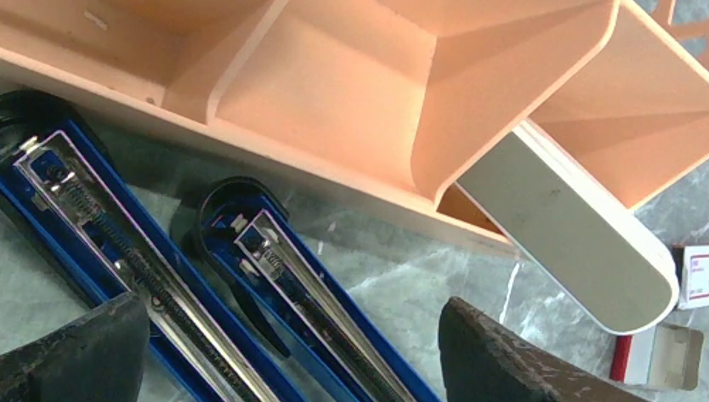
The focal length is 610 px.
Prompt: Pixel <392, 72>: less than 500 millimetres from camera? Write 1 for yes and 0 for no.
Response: 1

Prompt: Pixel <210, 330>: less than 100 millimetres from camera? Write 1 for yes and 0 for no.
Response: 0

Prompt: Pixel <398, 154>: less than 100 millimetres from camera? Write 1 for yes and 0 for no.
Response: 0

